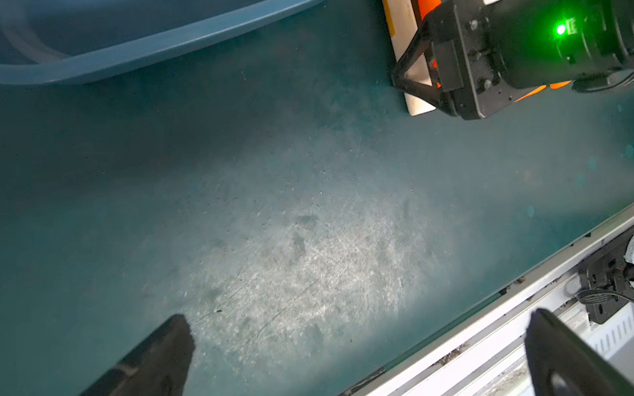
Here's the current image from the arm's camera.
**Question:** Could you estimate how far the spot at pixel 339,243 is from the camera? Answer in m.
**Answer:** 0.267

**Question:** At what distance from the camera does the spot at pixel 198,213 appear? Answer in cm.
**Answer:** 23.4

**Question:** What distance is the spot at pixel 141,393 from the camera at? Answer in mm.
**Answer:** 76

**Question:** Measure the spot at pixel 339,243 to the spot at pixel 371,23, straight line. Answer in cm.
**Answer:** 17.7

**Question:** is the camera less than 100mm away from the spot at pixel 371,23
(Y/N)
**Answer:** N

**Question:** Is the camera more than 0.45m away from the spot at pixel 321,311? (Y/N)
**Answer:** N

